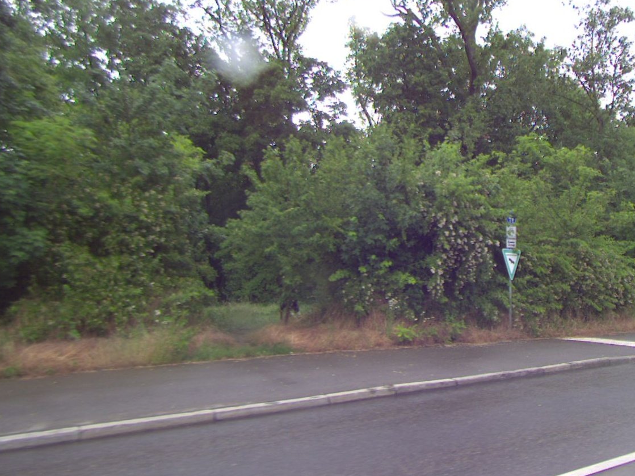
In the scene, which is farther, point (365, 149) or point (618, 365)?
point (365, 149)

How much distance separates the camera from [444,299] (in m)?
12.9

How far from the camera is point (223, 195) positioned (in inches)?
1198

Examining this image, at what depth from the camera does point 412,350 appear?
38.9 ft

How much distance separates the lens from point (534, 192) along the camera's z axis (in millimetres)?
15109

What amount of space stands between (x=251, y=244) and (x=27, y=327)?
413 centimetres

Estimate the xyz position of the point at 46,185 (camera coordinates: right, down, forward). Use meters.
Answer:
(-4.77, -0.88, 10.91)

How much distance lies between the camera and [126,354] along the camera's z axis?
987cm

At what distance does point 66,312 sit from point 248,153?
17.2 metres

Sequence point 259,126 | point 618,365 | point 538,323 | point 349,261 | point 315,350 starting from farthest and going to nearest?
point 259,126 → point 538,323 → point 349,261 → point 315,350 → point 618,365

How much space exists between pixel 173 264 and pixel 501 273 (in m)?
7.61

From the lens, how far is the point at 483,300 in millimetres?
12810

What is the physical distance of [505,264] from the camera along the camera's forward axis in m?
13.2

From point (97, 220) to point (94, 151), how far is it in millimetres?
1811

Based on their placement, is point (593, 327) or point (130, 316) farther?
point (593, 327)

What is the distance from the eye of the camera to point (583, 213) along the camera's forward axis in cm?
1445

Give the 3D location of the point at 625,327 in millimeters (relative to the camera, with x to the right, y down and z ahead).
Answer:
(8722, 2421, 14720)

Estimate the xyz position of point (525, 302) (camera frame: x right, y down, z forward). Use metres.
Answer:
(5.21, 1.55, 13.43)

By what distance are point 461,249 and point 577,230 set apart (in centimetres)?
539

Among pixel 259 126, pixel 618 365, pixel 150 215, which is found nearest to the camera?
pixel 618 365

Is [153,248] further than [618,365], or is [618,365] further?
[153,248]

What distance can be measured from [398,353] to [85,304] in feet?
20.3

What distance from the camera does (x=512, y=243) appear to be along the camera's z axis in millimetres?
13369
